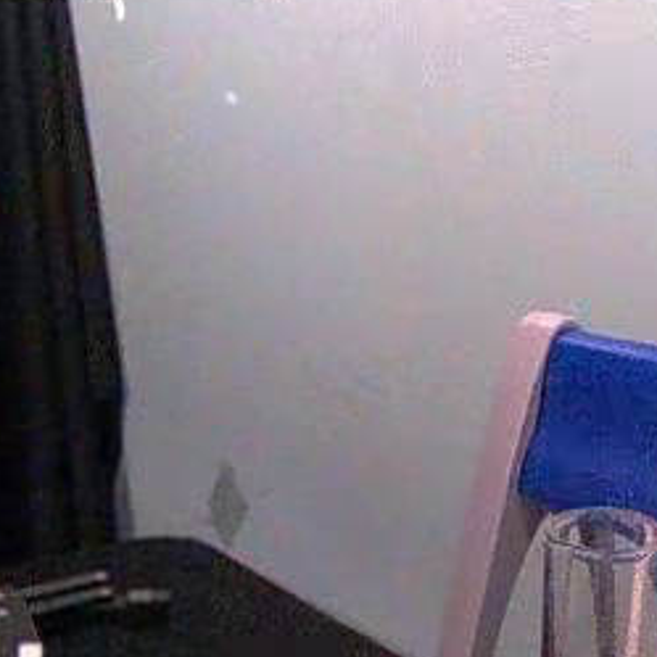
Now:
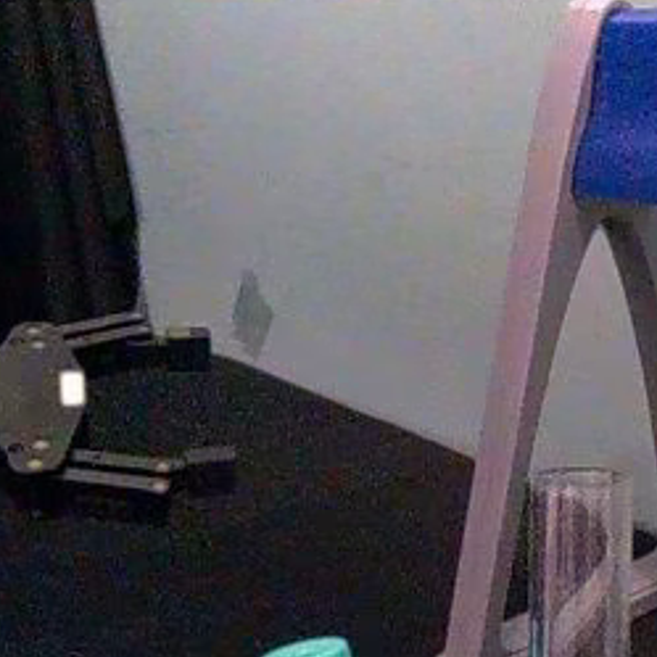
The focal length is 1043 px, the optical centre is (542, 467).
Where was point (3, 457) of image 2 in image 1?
out of view
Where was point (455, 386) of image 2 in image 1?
[416, 602]
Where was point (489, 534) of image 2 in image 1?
out of view
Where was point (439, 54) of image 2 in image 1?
[413, 296]
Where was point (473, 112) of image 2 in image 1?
[443, 353]
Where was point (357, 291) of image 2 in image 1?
[328, 498]
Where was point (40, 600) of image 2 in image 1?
out of view
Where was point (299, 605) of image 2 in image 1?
out of view
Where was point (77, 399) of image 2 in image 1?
out of view
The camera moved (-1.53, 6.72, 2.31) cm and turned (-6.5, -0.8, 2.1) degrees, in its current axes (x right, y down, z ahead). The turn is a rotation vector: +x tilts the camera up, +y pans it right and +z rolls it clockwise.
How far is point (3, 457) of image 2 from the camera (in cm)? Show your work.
In image 1: out of view, so can't triangulate
Depth ≈ 36.6 cm
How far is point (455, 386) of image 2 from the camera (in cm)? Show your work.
In image 1: (416, 602)
Lens distortion: small
With the camera's turn undone = (416, 602) rotated by (6.5, 0.8, -2.1) degrees = (435, 487)
Parallax in y = 487 - 386 = 101 px
Pixels from centre = 487 - 467 = 20 px
Depth = (focal length · move down - pixels from centre · move ahead) / parallax = (1043 · 6.72 - 20 · 2.31) / 101 = (7008.96 - 46.2) / 101 = 6962.76 / 101 = 68.9 cm
